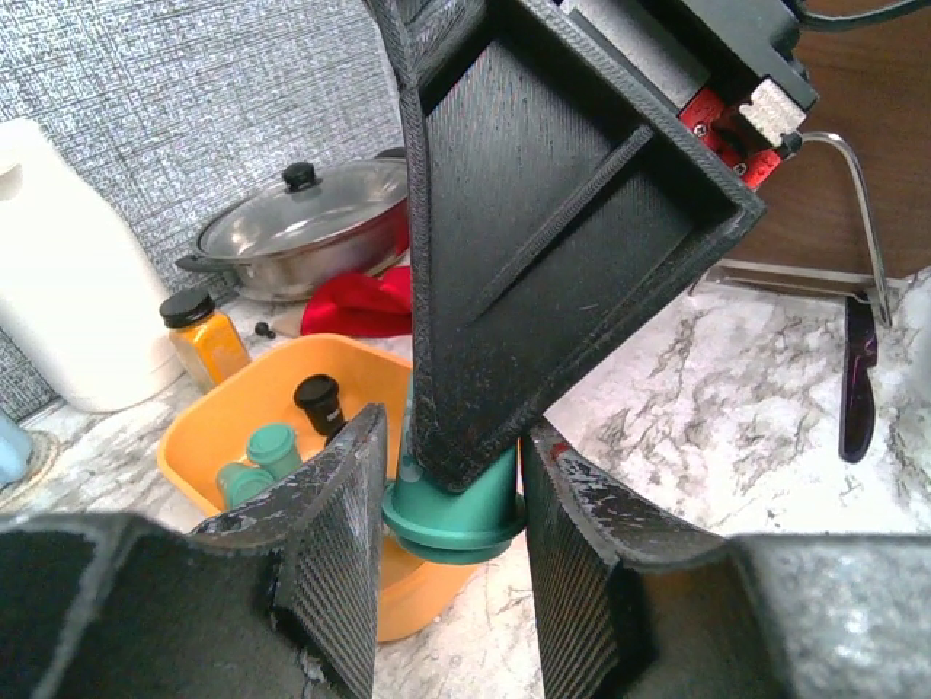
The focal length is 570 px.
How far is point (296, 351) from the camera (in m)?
0.464
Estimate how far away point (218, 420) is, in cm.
43.1
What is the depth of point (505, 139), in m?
0.105
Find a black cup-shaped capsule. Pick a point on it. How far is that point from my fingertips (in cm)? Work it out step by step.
Where the fingertips would meet: pixel (441, 420), depth ≈ 15.0 cm
Black cup-shaped capsule: pixel (317, 392), depth ≈ 43.9 cm
Forward = object depth − fingertip depth = 43.9 − 15.0 = 28.9 cm
Right of the fingertips ≈ -10.7 cm
Down from the fingertips ≈ 1.3 cm
Total distance = √(forward² + right² + down²) = √(28.9² + (-10.7)² + 1.3²) = 30.8 cm
